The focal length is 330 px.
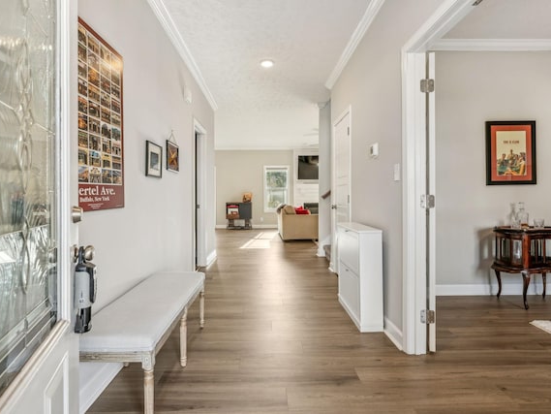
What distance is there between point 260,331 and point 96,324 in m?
1.33

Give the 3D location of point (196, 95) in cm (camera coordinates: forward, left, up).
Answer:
(423, 102, 143)

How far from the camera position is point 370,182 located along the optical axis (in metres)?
2.91

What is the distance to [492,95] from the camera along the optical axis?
11.2 ft

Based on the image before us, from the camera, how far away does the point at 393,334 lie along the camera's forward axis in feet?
7.80

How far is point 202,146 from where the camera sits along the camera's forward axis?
16.1 ft

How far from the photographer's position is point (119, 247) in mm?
1995

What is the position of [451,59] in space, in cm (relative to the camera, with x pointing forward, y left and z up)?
(341, -185, 155)

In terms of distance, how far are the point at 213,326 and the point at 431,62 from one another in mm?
2499

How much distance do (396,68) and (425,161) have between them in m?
0.72

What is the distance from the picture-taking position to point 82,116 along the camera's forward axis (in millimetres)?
1624

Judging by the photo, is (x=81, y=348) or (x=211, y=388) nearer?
(x=81, y=348)

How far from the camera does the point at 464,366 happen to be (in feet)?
6.51

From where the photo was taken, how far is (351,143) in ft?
11.6

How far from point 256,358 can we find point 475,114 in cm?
325

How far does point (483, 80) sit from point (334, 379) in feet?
11.0

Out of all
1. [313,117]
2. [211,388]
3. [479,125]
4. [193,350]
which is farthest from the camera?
[313,117]

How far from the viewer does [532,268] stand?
3.03 metres

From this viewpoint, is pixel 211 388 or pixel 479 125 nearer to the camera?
pixel 211 388

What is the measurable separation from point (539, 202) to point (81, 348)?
13.8ft

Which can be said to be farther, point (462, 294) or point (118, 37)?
point (462, 294)

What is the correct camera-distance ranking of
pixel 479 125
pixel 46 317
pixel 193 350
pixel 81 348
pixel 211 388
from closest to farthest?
pixel 46 317 → pixel 81 348 → pixel 211 388 → pixel 193 350 → pixel 479 125

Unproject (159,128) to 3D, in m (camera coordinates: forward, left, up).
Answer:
(2.77, 0.98, 0.66)
